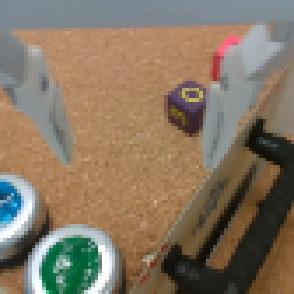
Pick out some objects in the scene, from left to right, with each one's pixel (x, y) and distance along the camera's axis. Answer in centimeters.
- silver round tin: [22, 229]; 27.7 cm
- silver round tin: [110, 278]; 25.2 cm
- purple cube: [187, 103]; 34.8 cm
- red block: [229, 43]; 39.8 cm

